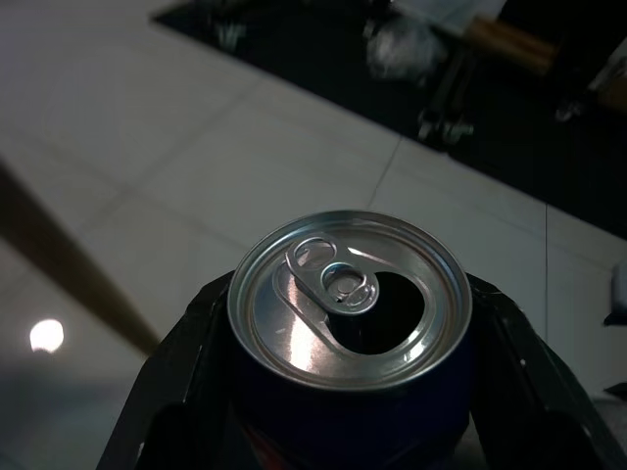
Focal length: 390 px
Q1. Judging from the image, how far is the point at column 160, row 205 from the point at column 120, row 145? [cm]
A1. Straight line: 18.1 cm.

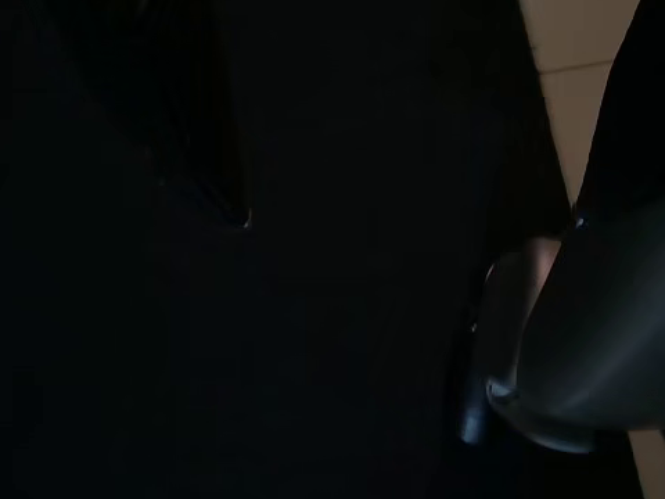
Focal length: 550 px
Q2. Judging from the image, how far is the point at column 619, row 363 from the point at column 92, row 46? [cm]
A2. Straight line: 10.0 cm.

